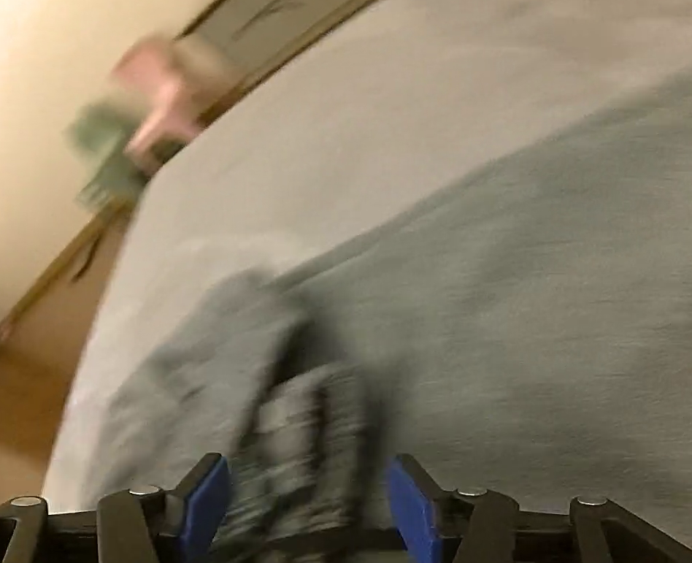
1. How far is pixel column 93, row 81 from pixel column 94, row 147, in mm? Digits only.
302
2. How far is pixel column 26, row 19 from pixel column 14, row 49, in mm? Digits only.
174
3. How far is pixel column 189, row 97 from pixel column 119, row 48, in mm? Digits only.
345
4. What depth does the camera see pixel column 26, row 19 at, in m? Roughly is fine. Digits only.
1.67
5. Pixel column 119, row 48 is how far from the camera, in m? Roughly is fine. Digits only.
1.81
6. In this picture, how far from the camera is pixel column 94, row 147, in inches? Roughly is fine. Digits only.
83
